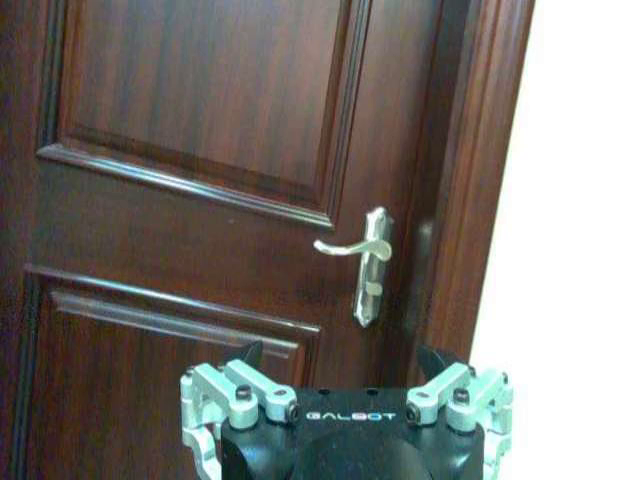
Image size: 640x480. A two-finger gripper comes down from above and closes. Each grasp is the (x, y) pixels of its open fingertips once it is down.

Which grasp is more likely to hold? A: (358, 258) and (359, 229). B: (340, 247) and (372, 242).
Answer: A

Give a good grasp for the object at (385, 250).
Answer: [[348, 260], [351, 232]]

